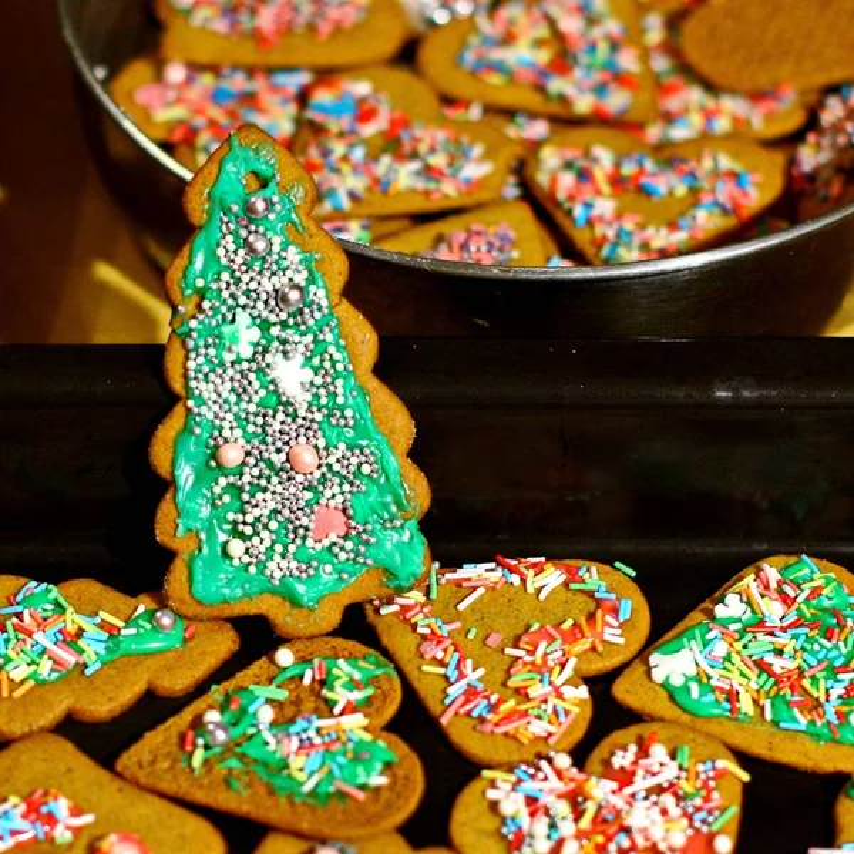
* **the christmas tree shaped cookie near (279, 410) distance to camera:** 451 mm.
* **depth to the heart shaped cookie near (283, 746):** 442 mm.
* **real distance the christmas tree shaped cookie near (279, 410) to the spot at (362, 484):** 24 mm.
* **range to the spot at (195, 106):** 595 mm.
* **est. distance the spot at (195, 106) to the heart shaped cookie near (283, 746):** 216 mm.
